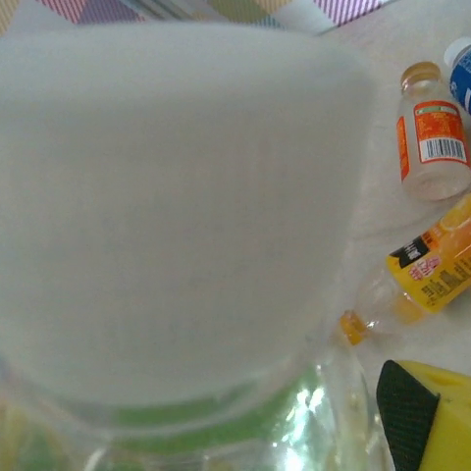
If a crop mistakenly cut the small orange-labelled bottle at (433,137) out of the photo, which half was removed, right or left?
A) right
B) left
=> A
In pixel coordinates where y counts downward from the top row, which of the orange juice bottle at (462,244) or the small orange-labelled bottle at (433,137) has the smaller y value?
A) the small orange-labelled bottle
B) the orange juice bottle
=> A
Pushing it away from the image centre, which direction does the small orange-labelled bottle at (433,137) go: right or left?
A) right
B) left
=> A
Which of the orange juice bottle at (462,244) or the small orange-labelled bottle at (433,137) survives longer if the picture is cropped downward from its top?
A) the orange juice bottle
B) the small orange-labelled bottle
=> A
